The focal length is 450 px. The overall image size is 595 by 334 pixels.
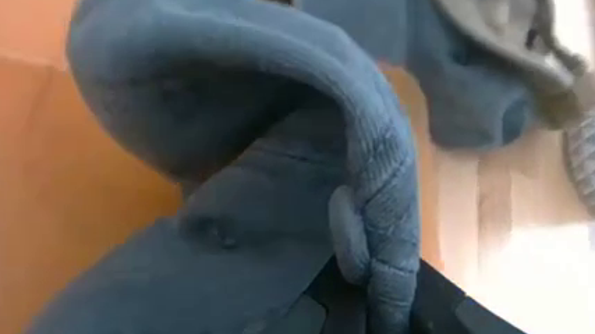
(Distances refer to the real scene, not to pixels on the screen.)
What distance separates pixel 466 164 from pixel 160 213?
0.25 m

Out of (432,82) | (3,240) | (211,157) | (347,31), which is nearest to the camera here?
(211,157)

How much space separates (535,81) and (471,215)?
0.363 ft

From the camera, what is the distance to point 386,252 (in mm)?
81

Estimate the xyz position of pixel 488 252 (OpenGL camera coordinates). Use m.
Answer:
(0.153, -0.069, -0.348)

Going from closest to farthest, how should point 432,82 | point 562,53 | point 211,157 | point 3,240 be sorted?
1. point 211,157
2. point 3,240
3. point 432,82
4. point 562,53

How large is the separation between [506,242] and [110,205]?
12.05 inches

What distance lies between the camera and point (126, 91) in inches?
4.84

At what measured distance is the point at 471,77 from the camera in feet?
0.92

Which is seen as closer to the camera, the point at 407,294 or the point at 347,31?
the point at 407,294

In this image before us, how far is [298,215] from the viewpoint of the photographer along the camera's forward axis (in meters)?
0.12

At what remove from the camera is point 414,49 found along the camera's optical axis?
0.27m

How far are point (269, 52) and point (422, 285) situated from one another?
2.12 inches

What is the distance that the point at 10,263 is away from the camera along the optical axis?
18.2cm

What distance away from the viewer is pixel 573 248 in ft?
1.40

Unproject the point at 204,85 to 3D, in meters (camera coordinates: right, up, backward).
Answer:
(-0.024, 0.021, -0.121)

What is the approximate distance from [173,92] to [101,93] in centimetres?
1.9

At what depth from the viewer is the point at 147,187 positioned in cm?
21.7

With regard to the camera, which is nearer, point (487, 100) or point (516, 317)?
point (487, 100)

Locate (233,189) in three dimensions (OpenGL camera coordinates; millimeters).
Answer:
(-18, -7, -130)

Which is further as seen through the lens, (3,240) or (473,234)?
(473,234)

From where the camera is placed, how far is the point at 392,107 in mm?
90

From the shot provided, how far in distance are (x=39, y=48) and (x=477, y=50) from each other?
234 mm
